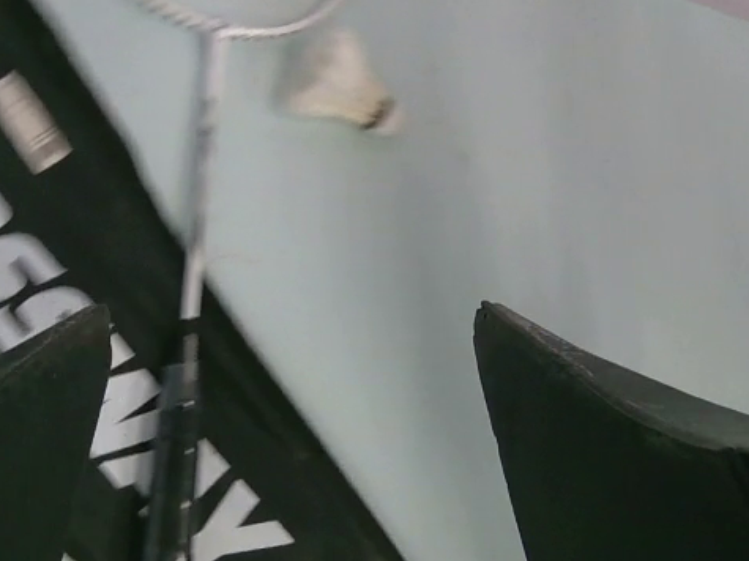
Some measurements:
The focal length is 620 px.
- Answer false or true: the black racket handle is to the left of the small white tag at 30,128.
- False.
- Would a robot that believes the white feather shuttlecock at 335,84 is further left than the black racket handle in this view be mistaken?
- Yes.
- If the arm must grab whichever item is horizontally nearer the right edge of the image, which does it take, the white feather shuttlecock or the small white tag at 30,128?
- The white feather shuttlecock.
